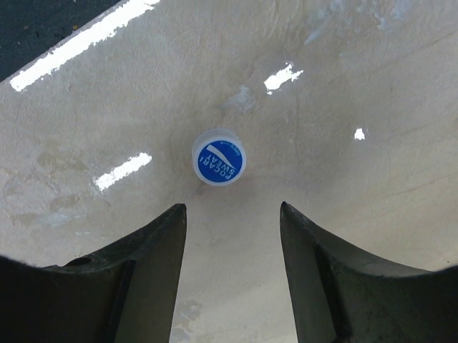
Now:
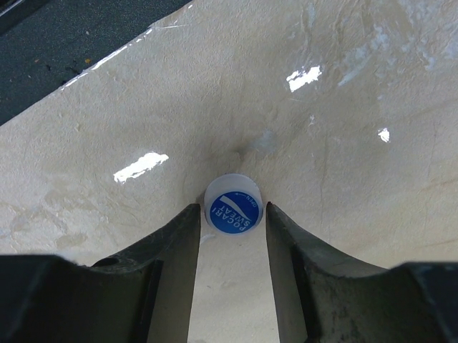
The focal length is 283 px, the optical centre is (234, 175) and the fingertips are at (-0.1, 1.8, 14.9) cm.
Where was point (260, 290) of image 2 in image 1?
[246, 245]
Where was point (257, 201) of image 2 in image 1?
[241, 150]
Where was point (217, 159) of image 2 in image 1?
[200, 115]
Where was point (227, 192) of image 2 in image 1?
[212, 141]
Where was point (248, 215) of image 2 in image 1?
[233, 163]
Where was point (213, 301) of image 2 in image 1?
[202, 259]
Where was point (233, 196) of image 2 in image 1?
[218, 144]
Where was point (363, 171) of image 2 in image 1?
[332, 123]
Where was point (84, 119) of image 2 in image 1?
[74, 79]
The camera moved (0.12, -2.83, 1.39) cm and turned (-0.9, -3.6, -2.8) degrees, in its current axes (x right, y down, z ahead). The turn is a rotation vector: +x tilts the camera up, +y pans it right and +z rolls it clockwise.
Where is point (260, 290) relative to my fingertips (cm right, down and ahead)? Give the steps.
In image 1: (246, 245)
Lens distortion: small
Without the rotation = (246, 245) rotated by (0.9, 3.6, 2.8) degrees = (260, 242)
Shift in y = 242 - 290 = -48 px
Pixels from centre = 242 - 175 = 67 px
Depth = (focal length * move down - pixels from centre * move ahead) / shift = (283 * (-2.83) - 67 * 1.39) / (-48) = (-800.89 - 93.13) / (-48) = -894.02 / (-48) = 18.6 cm
Right of the camera = (x - centre x) * depth / focal length = (260 - 234) * 18.6 / 283 = 1.7 cm
Down from the camera = (y - centre y) * depth / focal length = (290 - 175) * 18.6 / 283 = 7.6 cm
From the fingertips = (right, down, depth) - fingertips = (1.7, 7.6, 18.6) - (-0.1, 1.8, 14.9) = (1.8, 5.8, 3.7) cm
Between the fingers? no
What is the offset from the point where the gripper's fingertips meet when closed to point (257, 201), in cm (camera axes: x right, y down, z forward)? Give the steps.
In image 1: (241, 150)
Lens distortion: small
Without the rotation = (241, 150) rotated by (0.9, 3.6, 2.8) degrees = (260, 146)
Shift in y = 146 - 201 = -55 px
Pixels from centre = 146 - 175 = -29 px
Depth = (focal length * move down - pixels from centre * move ahead) / shift = (283 * (-2.83) - (-29) * 1.39) / (-55) = (-800.89 - (-40.31)) / (-55) = -760.58 / (-55) = 13.8 cm
Right of the camera = (x - centre x) * depth / focal length = (257 - 234) * 13.8 / 283 = 1.1 cm
Down from the camera = (y - centre y) * depth / focal length = (201 - 175) * 13.8 / 283 = 1.3 cm
From the fingertips = (right, down, depth) - fingertips = (1.1, 1.3, 13.8) - (-0.1, 1.8, 14.9) = (1.2, -0.5, -1.1) cm
Between the fingers? maybe
